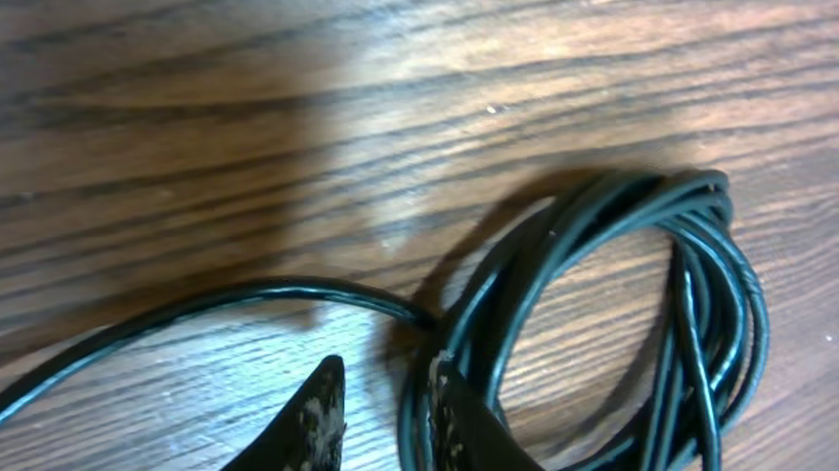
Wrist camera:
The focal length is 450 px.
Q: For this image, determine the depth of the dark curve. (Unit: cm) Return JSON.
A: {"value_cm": 11.4}
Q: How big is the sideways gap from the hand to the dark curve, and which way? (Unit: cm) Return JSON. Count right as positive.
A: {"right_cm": 5.9}
